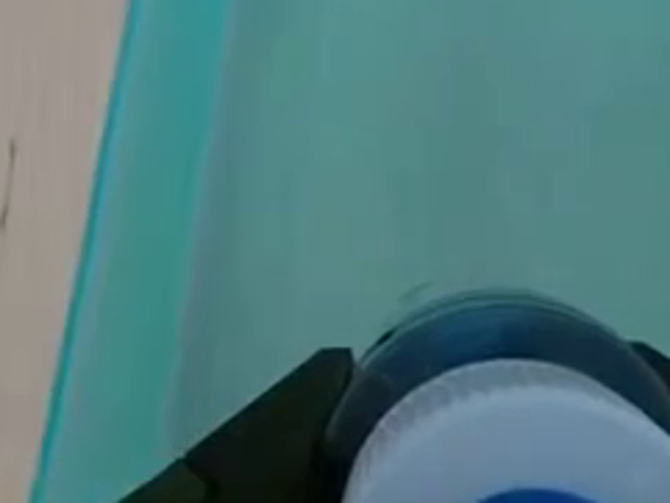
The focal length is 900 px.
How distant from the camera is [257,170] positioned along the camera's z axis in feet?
0.724

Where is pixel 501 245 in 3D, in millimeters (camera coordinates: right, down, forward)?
(41, -1, 220)

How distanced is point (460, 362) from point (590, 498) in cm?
1.8

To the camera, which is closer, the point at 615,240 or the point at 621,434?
the point at 621,434

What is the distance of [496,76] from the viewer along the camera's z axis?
0.229 metres

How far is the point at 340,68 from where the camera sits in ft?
0.745

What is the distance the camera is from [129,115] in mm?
222

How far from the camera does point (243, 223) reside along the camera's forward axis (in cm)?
21.8

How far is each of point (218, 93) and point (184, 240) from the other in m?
0.038

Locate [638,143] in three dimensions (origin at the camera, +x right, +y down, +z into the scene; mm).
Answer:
(79, -28, 228)

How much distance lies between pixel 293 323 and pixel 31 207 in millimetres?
67

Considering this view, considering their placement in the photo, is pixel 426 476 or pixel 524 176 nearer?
pixel 426 476

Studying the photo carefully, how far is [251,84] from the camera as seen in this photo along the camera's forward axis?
0.738 ft

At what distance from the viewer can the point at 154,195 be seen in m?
0.218

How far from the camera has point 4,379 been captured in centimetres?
20.8

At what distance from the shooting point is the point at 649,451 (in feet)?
0.207

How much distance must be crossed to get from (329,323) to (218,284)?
0.091 ft

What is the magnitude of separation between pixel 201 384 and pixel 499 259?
77 mm

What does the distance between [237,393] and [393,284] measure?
0.044 m

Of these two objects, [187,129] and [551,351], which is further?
[187,129]

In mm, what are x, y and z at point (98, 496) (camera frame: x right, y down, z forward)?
(-52, 54, 204)
